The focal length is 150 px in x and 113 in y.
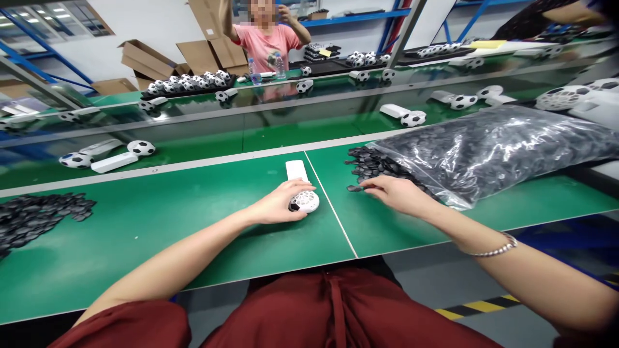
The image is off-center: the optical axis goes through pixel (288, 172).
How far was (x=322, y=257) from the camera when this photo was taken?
268 millimetres

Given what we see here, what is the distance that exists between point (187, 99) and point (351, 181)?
3.913 ft

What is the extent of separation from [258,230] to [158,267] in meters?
0.152

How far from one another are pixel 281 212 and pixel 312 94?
116.6 cm

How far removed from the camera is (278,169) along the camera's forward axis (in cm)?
41.2

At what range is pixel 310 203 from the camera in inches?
11.04

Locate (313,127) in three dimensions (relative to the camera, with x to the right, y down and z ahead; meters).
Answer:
(0.225, -0.534, 1.355)

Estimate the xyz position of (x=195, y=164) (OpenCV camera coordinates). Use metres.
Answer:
(-0.271, -0.027, 0.438)

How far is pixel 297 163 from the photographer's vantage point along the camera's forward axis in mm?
385

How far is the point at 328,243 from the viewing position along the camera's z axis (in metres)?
0.281

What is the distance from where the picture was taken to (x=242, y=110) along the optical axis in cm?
137.5

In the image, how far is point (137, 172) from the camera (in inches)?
17.67

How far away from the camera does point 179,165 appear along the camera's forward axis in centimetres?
44.3

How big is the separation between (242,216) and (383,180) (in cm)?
25.7

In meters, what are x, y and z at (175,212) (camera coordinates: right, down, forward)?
(-0.279, 0.133, 0.371)

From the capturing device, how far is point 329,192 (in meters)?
0.345

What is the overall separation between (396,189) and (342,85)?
3.499 feet

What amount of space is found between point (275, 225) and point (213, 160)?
302 mm
